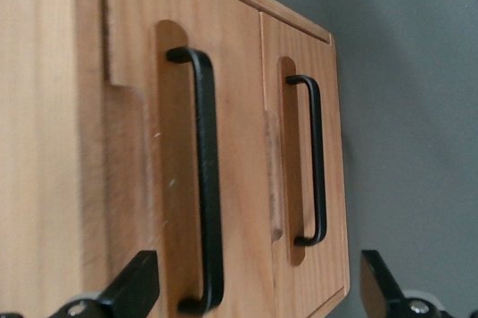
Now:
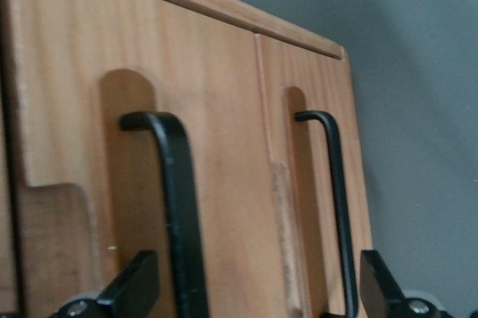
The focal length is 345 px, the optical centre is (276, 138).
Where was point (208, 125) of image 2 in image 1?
[221, 71]
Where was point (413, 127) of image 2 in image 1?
[384, 103]
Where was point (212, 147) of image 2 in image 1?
[224, 87]
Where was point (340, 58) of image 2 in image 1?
[328, 42]
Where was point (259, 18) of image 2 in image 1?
[263, 0]
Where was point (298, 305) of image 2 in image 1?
[279, 226]
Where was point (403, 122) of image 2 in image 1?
[376, 99]
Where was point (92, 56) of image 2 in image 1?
[151, 9]
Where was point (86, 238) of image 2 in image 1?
[142, 126]
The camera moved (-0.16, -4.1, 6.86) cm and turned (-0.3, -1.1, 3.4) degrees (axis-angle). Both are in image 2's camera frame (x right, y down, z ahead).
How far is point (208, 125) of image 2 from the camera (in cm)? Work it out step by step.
Match in image 1: (221, 71)
Lens distortion: small
Corrected for the turn = (221, 71) rotated by (0.3, 1.1, -3.4) degrees = (224, 73)
Parallax in y = 73 - 125 = -52 px
Pixels from centre = 73 - 138 = -65 px
Depth = (focal length * move down - pixels from centre * move ahead) / parallax = (345 * (-4.1) - (-65) * 6.86) / (-52) = (-1414.5 - (-445.9)) / (-52) = -968.6 / (-52) = 18.6 cm
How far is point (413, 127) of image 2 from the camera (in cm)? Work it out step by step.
Match in image 1: (384, 103)
Lens distortion: small
Corrected for the turn = (384, 103) rotated by (0.3, 1.1, -3.4) degrees = (389, 94)
Parallax in y = 94 - 127 = -33 px
Pixels from centre = 94 - 138 = -44 px
Depth = (focal length * move down - pixels from centre * move ahead) / parallax = (345 * (-4.1) - (-44) * 6.86) / (-33) = (-1414.5 - (-301.84)) / (-33) = -1112.66 / (-33) = 33.7 cm
